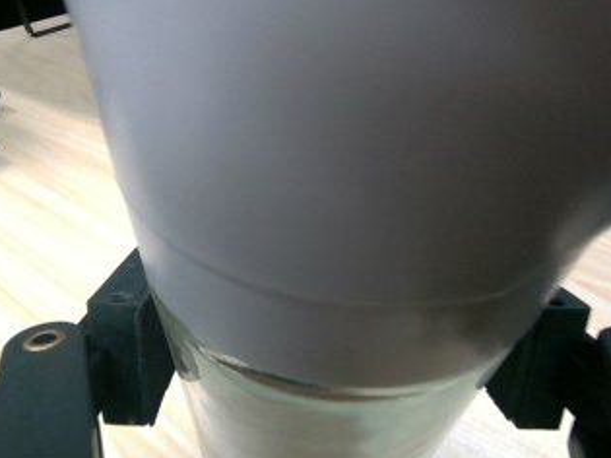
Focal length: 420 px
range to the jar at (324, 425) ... 3 inches
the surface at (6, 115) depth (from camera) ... 14 inches
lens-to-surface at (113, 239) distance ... 9 inches
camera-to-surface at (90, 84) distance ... 16 inches
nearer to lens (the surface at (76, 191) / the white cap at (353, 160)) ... the white cap at (353, 160)
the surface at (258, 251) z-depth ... 2 inches
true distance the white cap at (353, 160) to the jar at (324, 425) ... 2 inches
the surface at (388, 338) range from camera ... 2 inches
